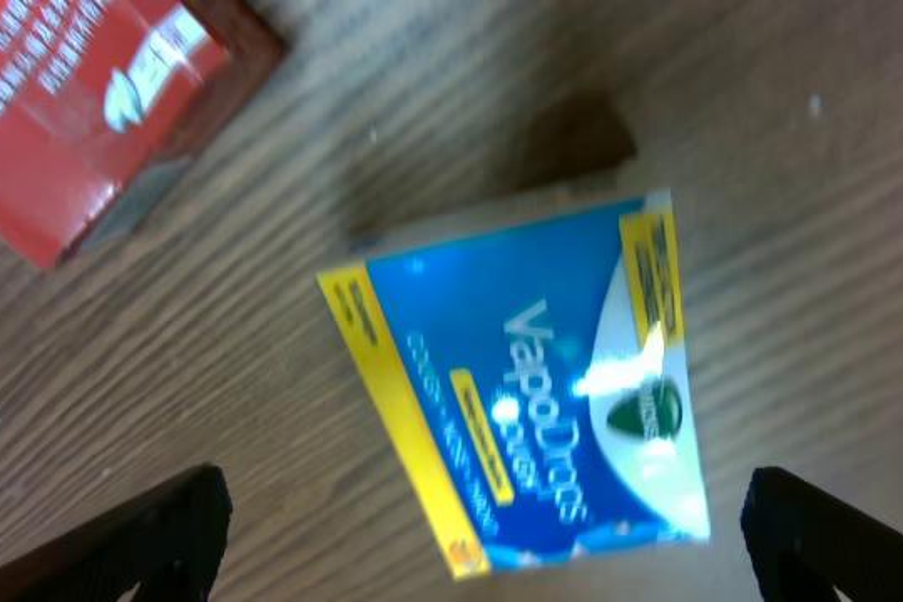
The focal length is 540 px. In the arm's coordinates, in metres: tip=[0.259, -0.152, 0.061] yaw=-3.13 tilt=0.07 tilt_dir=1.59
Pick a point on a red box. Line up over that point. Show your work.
Red box: pixel (99, 84)
Spot straight below the gripper: (478, 362)
Gap right in the picture ≈ -0.071 m
Gap up in the picture ≈ 0.063 m
Picture right, in the arm's axes = (cos(yaw), sin(yaw)) = (cos(-3.13), sin(-3.13)) = (-1.000, -0.012)
Picture up, in the arm's axes = (-sin(yaw), cos(yaw)) = (0.012, -1.000)
Move = gap right · picture right + gap up · picture up = -0.071 · (-1.000, -0.012) + 0.063 · (0.012, -1.000) = (0.072, -0.062) m
Goal = tip + move = (0.259, -0.152) + (0.072, -0.062) = (0.331, -0.214) m
Distance to move = √(0.072² + (-0.062)²) = 0.095 m
Lined up already (within 0.02 m)? 0.095 ≥ 0.02, so no
